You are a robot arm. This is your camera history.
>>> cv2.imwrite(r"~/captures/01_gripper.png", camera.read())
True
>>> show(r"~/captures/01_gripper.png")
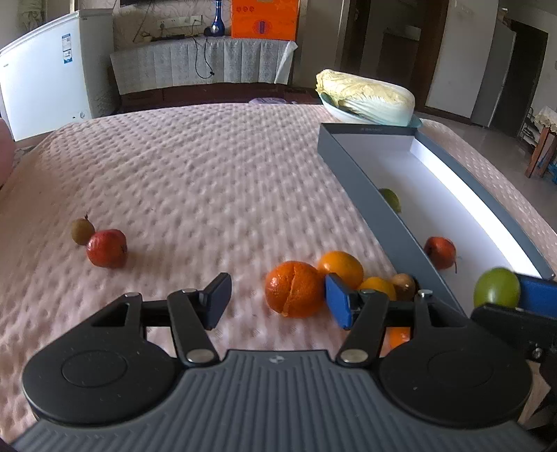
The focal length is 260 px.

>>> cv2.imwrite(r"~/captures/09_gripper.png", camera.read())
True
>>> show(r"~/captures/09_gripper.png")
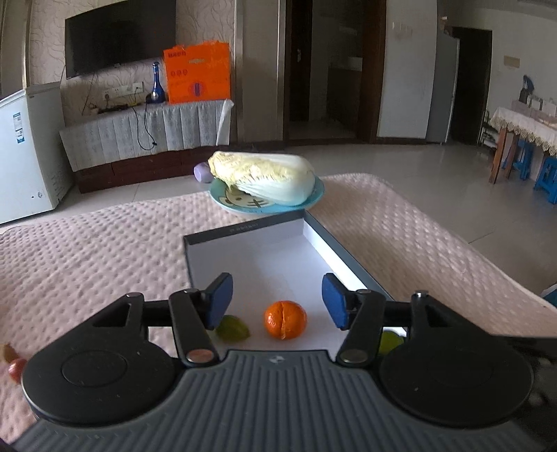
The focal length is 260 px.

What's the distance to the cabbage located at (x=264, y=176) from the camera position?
42.2 cm
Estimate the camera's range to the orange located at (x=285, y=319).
22.6 cm
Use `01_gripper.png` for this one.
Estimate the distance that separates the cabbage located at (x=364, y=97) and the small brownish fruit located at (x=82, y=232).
46.3 cm
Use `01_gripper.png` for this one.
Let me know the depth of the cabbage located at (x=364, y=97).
41.2 cm
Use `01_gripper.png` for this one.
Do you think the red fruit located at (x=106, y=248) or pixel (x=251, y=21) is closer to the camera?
The red fruit located at (x=106, y=248)
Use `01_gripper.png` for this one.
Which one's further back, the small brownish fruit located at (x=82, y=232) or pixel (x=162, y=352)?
The small brownish fruit located at (x=82, y=232)
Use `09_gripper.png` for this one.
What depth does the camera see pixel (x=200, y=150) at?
163.7 cm
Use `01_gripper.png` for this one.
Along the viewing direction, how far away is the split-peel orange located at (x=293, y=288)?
15.1 cm
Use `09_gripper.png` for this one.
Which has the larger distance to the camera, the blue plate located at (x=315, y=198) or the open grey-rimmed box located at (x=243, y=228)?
The blue plate
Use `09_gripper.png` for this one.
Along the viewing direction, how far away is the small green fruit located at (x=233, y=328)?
22.5 cm
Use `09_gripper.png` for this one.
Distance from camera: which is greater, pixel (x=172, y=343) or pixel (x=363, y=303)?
Pixel (x=172, y=343)
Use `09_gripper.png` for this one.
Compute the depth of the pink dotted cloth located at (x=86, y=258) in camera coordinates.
32.4 cm
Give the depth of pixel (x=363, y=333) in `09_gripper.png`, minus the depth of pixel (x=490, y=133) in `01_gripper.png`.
-235.0 cm
